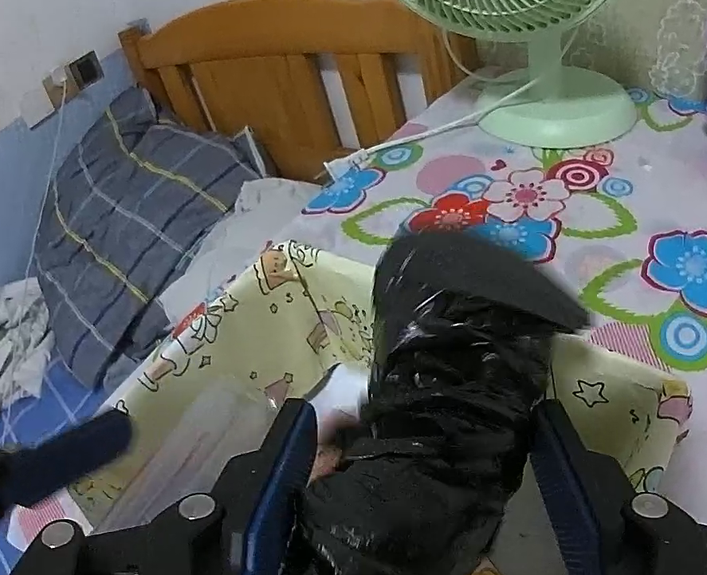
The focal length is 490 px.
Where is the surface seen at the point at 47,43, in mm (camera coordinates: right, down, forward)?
(-811, -610, 968)

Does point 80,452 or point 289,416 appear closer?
point 289,416

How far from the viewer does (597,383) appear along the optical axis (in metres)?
0.16

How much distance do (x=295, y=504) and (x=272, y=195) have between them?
1.943 ft

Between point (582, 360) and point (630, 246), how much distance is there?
19.9 cm

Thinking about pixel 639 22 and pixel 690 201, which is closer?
pixel 690 201

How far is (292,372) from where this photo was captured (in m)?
0.27

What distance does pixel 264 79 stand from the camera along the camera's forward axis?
0.86 m

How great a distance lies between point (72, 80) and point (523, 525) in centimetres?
133.7

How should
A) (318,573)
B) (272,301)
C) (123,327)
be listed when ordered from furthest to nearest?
1. (123,327)
2. (272,301)
3. (318,573)

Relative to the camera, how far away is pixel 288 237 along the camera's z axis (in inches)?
16.60

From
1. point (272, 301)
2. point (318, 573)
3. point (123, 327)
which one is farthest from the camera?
point (123, 327)

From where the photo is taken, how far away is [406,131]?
0.50m

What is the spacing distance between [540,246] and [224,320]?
22.7 centimetres

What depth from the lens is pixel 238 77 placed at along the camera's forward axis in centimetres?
90.6

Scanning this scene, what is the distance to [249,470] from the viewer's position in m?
0.09

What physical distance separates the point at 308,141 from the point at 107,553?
0.90 meters

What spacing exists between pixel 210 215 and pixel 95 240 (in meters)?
0.27

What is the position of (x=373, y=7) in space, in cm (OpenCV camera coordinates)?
(1.7, -38.5, 60.1)

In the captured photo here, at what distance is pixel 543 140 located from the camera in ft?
1.37

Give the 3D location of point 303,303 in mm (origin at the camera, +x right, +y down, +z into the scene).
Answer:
(-26, 8, 256)

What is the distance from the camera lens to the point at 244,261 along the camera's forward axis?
53.8 centimetres

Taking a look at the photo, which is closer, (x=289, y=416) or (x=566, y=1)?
(x=289, y=416)
